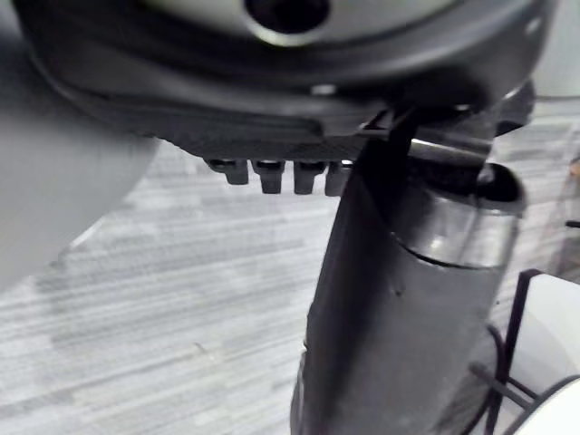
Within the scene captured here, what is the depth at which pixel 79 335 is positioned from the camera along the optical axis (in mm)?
588

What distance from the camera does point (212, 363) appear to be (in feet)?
2.400

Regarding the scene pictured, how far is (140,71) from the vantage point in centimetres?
4.5

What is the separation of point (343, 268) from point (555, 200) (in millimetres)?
1499

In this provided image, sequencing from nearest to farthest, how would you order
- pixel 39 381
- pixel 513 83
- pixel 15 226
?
pixel 513 83 → pixel 15 226 → pixel 39 381

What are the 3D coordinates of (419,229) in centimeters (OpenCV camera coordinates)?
(1.9, 0.0, 4.4)

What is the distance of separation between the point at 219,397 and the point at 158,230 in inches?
20.08

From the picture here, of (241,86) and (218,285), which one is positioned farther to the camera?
(218,285)

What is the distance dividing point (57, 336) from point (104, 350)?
95mm

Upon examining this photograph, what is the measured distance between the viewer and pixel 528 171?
1.003 meters

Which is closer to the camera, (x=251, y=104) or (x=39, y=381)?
(x=251, y=104)

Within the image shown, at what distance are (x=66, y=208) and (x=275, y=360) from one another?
76.9 centimetres

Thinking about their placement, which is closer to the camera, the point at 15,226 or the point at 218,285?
the point at 15,226

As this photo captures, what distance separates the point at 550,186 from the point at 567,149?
161 millimetres

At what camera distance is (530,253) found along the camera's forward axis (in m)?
1.137

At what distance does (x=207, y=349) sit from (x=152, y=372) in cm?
13.5

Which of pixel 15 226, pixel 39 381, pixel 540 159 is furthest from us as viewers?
pixel 540 159

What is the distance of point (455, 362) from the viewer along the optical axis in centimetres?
5.2

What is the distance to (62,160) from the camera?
0.409 feet

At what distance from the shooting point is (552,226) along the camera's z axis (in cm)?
115.2

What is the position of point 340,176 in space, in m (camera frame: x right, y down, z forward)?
(0.019, -0.027, 0.128)

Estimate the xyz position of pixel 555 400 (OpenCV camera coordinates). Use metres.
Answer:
(0.772, 0.505, 0.799)

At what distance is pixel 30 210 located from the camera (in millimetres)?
127
